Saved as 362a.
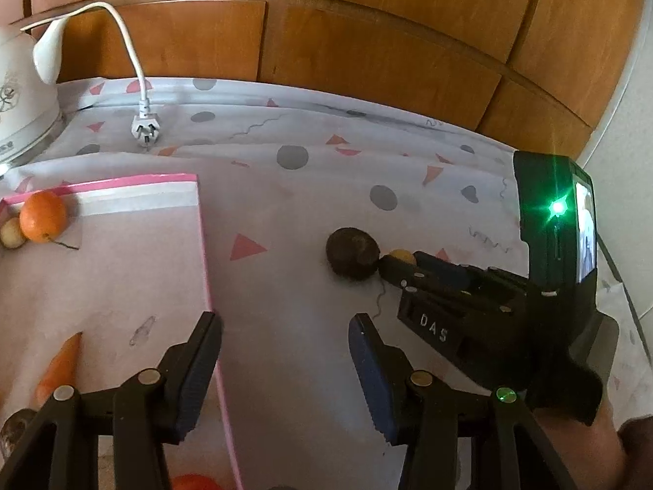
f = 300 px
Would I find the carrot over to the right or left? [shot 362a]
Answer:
Left.
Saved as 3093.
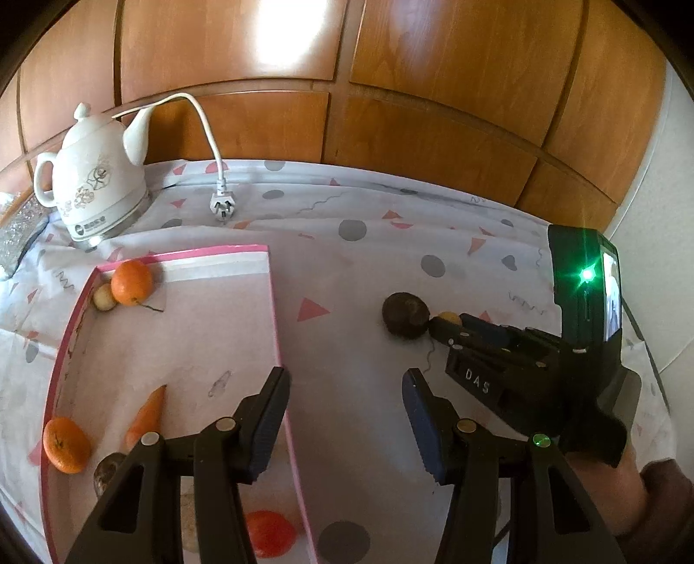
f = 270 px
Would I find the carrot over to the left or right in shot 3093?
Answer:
Left.
